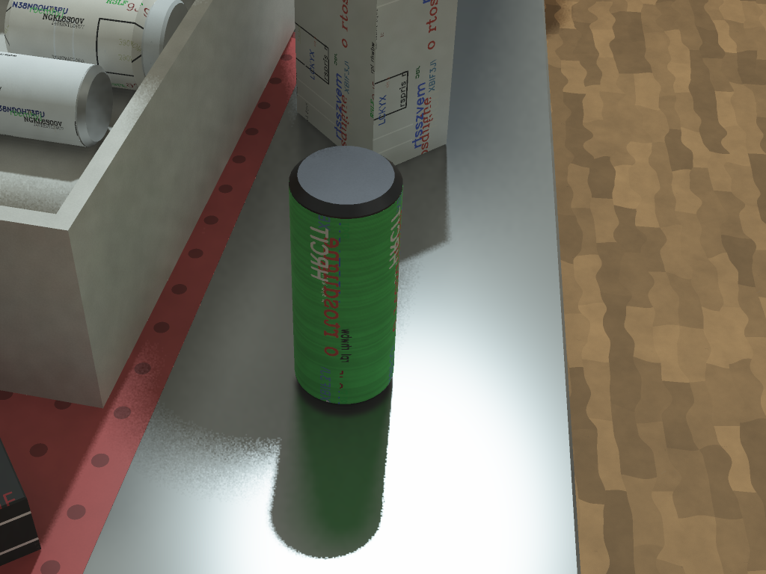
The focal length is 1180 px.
please estimate depth for the jar @ (95, 33)
I need it in centimeters. A rough figure will do. Write numbers in words.
Answer: seventy-eight centimetres
depth of the can @ (345, 272)
I need it in centimeters. A rough figure will do. Write numbers in words.
Answer: fifty-five centimetres
Estimate how far from the lens the spot at (690, 511) is. I need it in centimeters. A rough figure will do. Write numbers in words.
Answer: one hundred fifty-seven centimetres
Tell me the distance from the viewpoint to the spot at (143, 94). I need it in centimeters. A rough figure will do. Write numbers in words.
Answer: sixty-one centimetres
